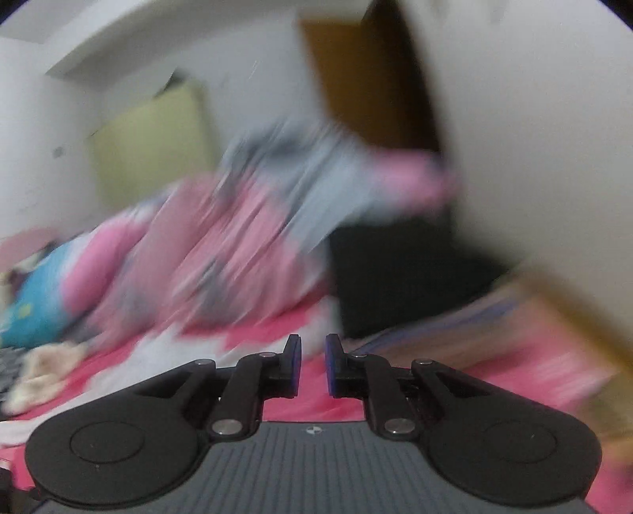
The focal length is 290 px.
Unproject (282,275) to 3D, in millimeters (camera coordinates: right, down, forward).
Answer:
(-65, 13, 637)

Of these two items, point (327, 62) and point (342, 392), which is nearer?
point (342, 392)

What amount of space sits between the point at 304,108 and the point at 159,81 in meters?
1.388

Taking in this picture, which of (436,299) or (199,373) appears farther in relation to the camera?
(436,299)

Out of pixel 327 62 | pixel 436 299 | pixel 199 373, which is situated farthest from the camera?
pixel 327 62

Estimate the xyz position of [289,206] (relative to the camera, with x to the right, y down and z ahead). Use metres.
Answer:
(-0.054, -0.147, 0.682)

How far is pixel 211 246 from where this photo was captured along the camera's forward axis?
759mm

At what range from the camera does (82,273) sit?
2.393ft

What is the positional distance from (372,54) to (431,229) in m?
2.231

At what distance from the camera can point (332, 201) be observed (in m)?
0.641

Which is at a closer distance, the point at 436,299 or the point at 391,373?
the point at 391,373

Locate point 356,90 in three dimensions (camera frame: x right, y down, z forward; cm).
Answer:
(33.8, -138.1, 196.1)

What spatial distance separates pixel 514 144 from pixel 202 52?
2.505m

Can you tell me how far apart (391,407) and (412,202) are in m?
0.618

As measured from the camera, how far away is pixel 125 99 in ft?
6.576

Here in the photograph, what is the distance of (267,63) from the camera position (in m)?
2.056

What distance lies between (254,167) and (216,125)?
6.250ft

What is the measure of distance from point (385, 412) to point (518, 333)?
418 mm

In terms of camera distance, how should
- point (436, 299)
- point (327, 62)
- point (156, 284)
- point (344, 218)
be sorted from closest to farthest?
point (436, 299), point (344, 218), point (156, 284), point (327, 62)

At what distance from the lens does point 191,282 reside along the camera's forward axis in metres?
0.680

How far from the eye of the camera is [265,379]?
0.082 meters

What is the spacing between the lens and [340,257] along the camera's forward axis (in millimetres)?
442

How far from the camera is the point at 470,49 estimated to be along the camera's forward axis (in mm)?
955
